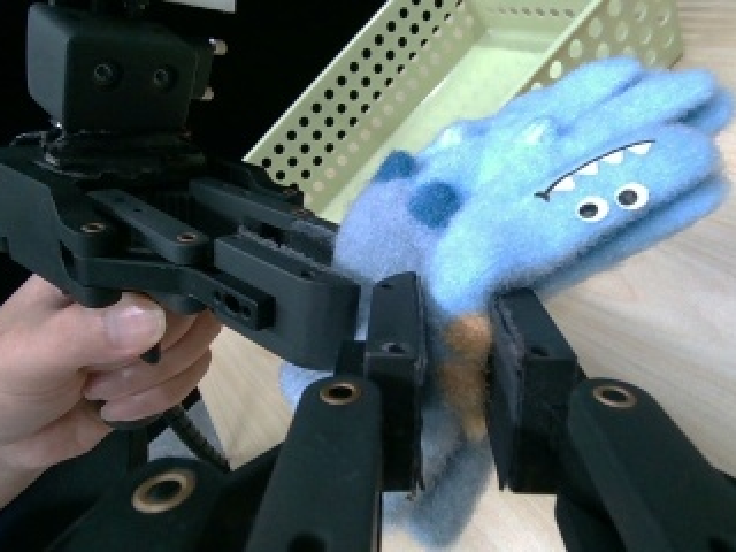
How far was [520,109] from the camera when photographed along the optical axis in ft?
0.371

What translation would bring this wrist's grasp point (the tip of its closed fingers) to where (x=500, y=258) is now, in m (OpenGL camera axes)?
(0.009, 0.012, 0.020)

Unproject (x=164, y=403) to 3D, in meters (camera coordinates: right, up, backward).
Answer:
(-0.079, -0.050, -0.198)

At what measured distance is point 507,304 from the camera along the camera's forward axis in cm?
8.7

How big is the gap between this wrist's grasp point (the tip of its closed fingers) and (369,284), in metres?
0.016

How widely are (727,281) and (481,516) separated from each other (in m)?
0.154

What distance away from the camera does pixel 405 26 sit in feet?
1.339

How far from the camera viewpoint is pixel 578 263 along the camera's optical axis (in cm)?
9.5

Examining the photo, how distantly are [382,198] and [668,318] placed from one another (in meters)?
0.176

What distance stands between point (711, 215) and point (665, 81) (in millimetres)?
173

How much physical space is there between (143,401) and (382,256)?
0.436 feet

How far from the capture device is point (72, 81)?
0.495 ft

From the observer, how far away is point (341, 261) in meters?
0.120

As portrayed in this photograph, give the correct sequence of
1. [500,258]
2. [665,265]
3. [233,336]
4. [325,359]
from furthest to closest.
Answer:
[233,336], [665,265], [325,359], [500,258]

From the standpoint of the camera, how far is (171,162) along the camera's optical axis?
0.173 metres

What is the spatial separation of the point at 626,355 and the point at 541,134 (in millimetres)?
164

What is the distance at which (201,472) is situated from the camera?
56 mm

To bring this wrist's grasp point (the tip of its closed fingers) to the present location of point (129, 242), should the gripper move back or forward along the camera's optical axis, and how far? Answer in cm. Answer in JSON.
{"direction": "forward", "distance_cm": 2.5}

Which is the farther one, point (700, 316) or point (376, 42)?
point (376, 42)

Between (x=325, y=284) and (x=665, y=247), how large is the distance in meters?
0.201

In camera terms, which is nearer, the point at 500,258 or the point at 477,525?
the point at 500,258

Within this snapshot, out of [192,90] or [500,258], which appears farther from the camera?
[192,90]

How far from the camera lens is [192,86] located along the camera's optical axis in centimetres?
17.7

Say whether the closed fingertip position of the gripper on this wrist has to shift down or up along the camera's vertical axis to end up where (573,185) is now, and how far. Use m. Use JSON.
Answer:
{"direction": "up", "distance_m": 0.025}

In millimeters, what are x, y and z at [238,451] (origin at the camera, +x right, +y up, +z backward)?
(-92, -125, -360)

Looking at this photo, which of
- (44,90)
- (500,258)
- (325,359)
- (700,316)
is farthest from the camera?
(700,316)

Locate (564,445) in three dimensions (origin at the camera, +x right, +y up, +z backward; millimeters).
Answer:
(28, -24, -70)
